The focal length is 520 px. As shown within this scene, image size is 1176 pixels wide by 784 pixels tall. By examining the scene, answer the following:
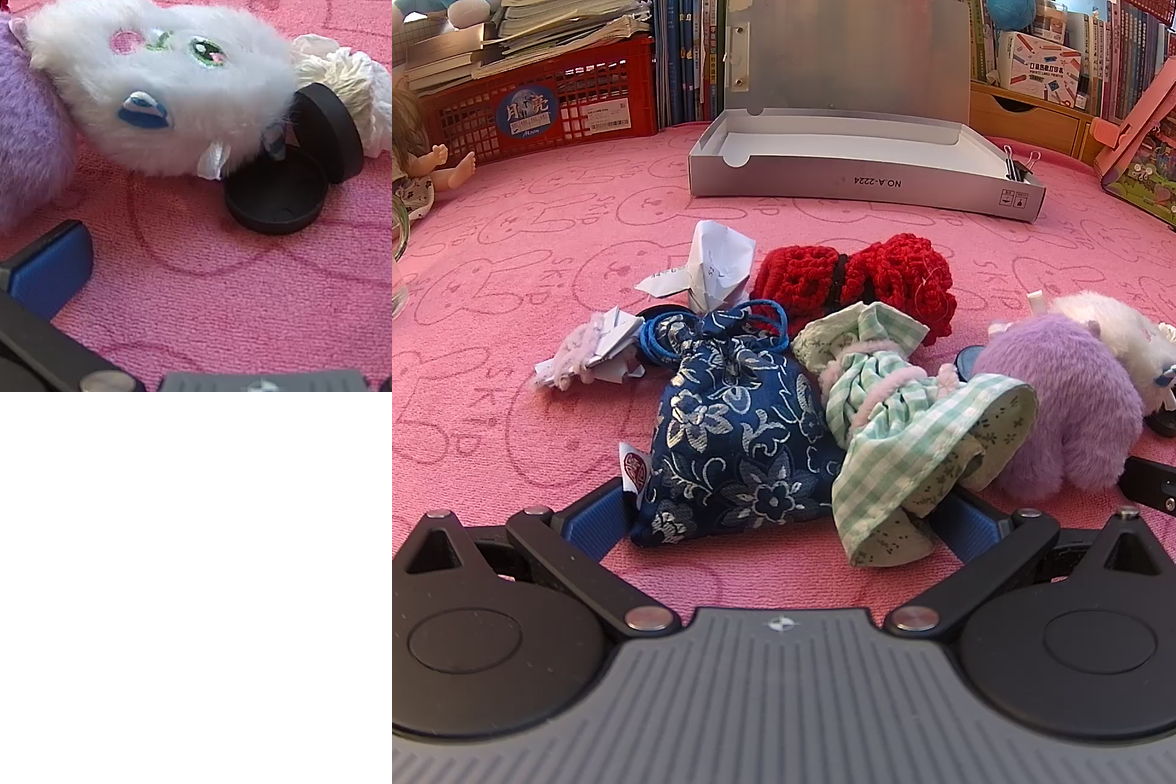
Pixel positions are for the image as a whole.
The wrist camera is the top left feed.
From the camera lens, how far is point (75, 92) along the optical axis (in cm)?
14.7

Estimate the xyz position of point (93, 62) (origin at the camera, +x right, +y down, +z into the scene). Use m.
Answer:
(-0.030, -0.037, 0.145)

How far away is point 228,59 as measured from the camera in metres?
0.153

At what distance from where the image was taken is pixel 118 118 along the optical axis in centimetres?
14.6

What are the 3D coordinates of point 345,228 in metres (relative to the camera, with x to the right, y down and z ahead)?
(0.047, 0.011, 0.164)

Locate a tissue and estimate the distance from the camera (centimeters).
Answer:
(385, 101), 16.8 centimeters

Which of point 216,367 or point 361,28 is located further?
point 361,28

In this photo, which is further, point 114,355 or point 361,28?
point 361,28

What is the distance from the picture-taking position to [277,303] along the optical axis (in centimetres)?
15.1

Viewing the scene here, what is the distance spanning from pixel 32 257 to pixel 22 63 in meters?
0.068

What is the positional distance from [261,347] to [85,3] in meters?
0.114

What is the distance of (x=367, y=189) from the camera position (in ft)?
0.566

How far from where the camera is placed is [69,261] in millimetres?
128

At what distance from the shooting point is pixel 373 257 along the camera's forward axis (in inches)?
6.15

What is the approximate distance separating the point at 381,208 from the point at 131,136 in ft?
0.275

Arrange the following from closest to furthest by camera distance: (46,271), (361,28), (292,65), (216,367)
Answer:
(46,271) → (216,367) → (292,65) → (361,28)

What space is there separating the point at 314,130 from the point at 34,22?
93 mm

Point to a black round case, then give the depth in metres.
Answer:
(278, 193), 0.166 metres

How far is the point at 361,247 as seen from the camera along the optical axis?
15.9cm
